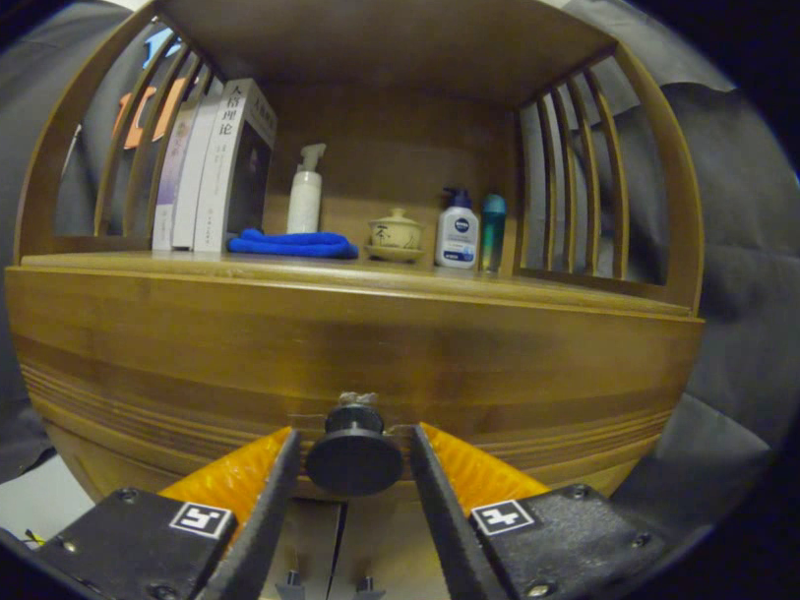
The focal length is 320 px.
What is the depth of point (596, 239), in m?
0.294
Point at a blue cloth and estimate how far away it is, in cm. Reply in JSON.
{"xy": [293, 243], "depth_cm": 35.2}
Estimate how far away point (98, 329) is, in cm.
13.6
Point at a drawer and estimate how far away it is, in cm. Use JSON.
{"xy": [347, 360], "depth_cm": 14.0}
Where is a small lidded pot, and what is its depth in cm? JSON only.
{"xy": [396, 234], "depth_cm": 41.4}
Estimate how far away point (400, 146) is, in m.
0.476
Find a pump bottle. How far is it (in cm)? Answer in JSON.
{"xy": [305, 193], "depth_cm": 42.6}
